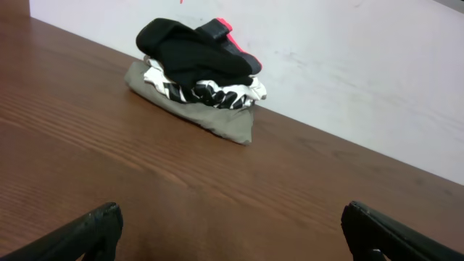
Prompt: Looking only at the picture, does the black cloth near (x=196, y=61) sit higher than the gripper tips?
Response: yes

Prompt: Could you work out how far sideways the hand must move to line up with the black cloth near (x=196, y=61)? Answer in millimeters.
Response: left 67 millimeters

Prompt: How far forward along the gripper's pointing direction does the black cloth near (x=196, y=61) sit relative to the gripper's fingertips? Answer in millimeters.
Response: 360 millimeters

